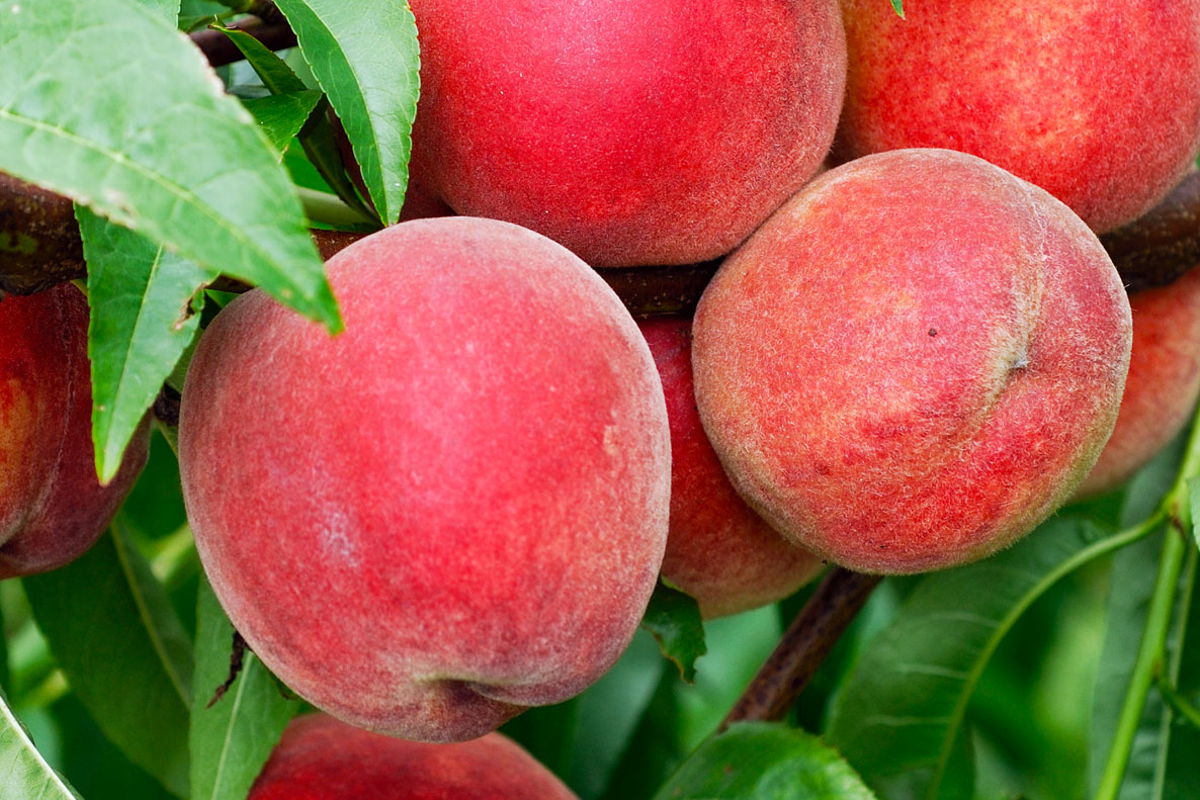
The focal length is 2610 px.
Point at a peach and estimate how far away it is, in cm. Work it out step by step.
Pixel: (432, 478)
Endpoints: (386, 729), (479, 223)
Size in pixels = √((479 − 386)² + (729 − 223)²) = 514 px
True size ≈ 7.2 cm
Distance from the camera = focal length × true size / size in pixels = 2610 × 7.2 / 514 = 36.6 cm
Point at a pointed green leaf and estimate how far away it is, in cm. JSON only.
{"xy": [63, 106], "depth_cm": 33.2}
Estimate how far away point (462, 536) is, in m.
0.36
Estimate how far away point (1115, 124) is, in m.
0.42
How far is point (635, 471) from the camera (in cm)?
37.4
